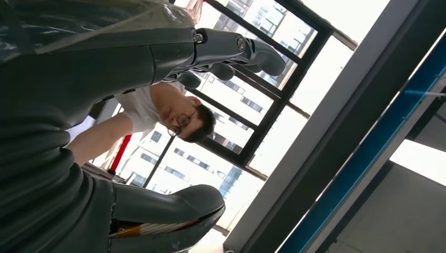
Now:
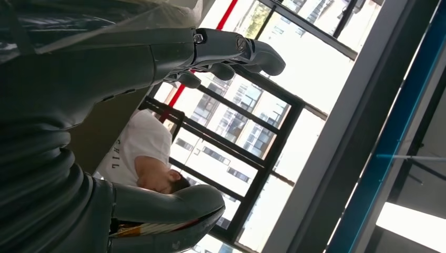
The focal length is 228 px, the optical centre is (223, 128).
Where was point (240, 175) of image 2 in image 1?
[253, 105]
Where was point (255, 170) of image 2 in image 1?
[271, 100]
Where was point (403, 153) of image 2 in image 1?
[437, 90]
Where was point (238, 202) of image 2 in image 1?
[251, 130]
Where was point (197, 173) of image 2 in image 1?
[212, 100]
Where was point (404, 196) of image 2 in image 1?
[424, 134]
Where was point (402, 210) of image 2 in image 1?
[421, 148]
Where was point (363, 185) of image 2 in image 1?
[385, 121]
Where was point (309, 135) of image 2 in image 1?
[332, 66]
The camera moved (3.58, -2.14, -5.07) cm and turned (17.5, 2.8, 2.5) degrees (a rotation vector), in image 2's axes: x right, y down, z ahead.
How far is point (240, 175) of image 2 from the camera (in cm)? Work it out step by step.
In image 1: (253, 105)
Lens distortion: small
With the camera's turn undone = (253, 105) rotated by (-17.5, -2.8, -2.5) degrees = (243, 174)
Disparity in x = 243 - 240 = 3 px, too small to triangulate
Depth by eye ≈ 229.6 cm
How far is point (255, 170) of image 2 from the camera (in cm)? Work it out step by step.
In image 1: (271, 100)
Lens distortion: small
With the camera's turn undone = (271, 100) rotated by (-17.5, -2.8, -2.5) degrees = (260, 168)
Disparity in x = 260 - 255 = 5 px, too small to triangulate
Depth by eye ≈ 231.3 cm
